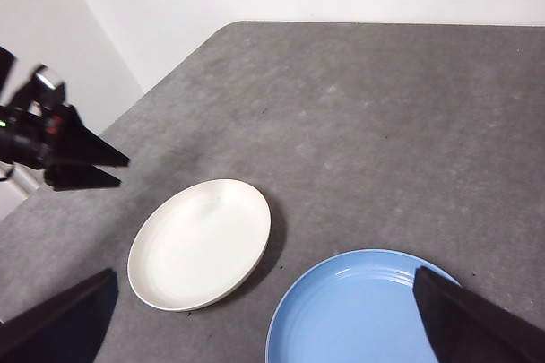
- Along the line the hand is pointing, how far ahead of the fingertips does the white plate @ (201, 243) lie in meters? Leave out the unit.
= 0.375
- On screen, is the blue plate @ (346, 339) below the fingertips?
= yes
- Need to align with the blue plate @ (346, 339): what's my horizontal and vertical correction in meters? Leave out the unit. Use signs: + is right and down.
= [0.078, 0.213]
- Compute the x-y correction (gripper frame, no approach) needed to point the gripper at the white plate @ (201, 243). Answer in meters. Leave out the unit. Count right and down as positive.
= [-0.087, 0.201]
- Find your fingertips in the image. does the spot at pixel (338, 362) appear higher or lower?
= lower
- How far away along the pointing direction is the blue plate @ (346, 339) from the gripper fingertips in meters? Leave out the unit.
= 0.209
